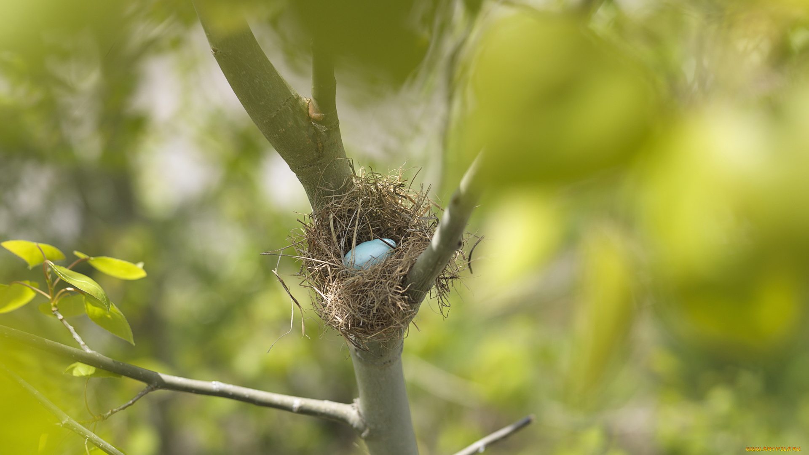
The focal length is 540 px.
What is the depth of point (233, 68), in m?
0.225
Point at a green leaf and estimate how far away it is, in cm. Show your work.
Pixel: (81, 282)
Opposite edges: (48, 261), (111, 302)
Size in pixels = sqrt((111 - 48)^2 + (302 - 261)^2) = 75 px
Real size: about 3.3 cm
Depth = focal length * real size / size in pixels = 540 * 3.3 / 75 = 23.8 cm
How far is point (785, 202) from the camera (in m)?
0.079
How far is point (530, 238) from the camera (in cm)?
9.9
